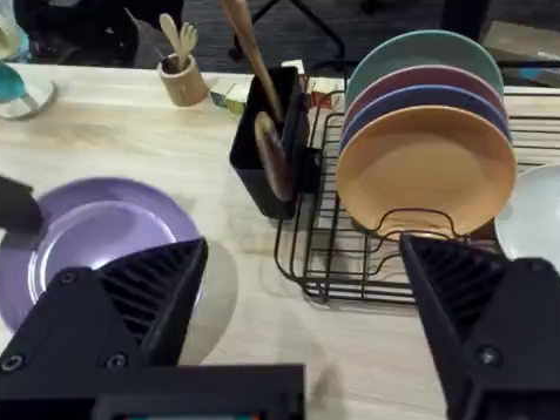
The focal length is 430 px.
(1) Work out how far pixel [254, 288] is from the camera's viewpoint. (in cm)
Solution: 50.0 cm.
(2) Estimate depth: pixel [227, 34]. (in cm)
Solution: 234.7 cm.
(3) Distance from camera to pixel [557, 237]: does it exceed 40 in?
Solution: No.
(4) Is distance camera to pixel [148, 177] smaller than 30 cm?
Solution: No.
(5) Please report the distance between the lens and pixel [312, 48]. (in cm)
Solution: 215.8 cm.
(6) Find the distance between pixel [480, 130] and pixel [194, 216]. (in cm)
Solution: 35.6 cm.
